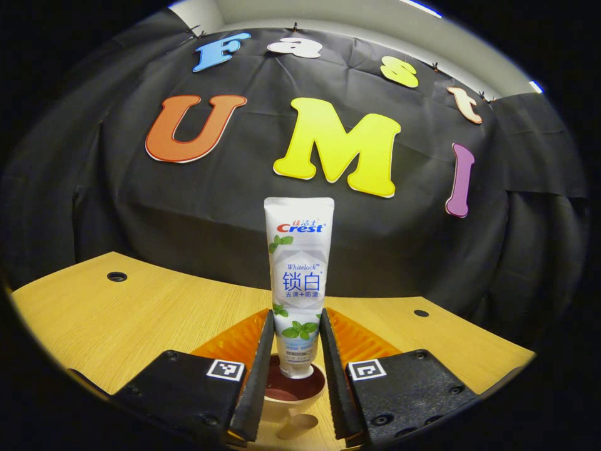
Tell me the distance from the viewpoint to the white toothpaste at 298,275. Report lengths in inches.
4.6 inches
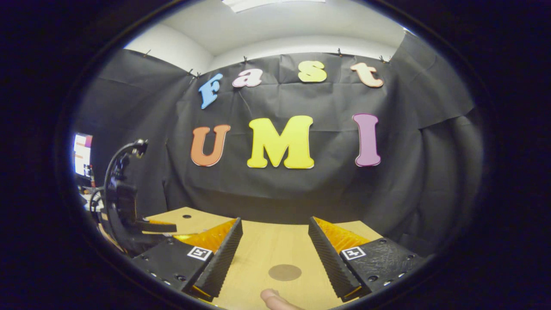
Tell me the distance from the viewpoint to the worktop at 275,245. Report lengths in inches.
18.4 inches
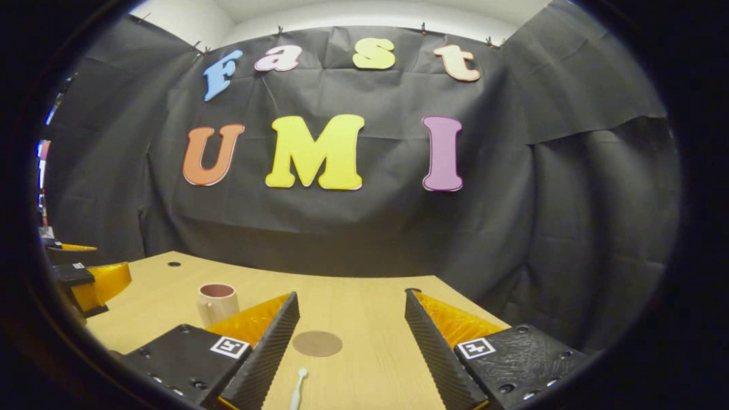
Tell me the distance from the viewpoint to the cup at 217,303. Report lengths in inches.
11.2 inches
